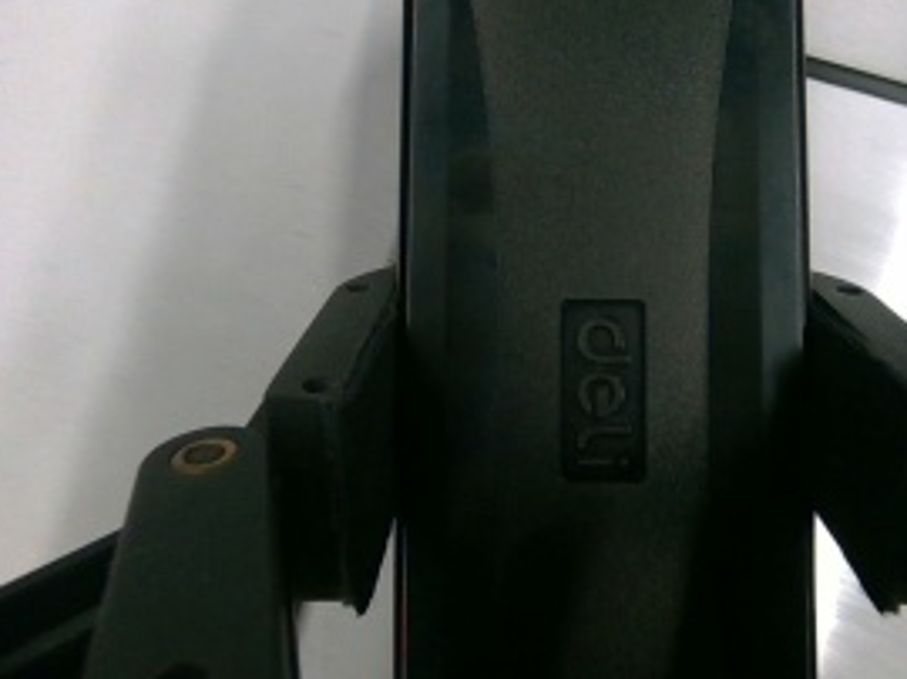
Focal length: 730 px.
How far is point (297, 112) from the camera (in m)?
0.131
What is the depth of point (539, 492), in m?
0.078
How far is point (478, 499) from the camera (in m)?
0.078
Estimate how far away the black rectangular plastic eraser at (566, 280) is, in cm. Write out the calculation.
Real span ≈ 4.4 cm
Endpoints: (404, 280), (804, 280)
Span in pixels = 804 - 404 = 400 px
Depth = focal length × real span / span in pixels = 730 × 4.4 / 400 = 8.0 cm
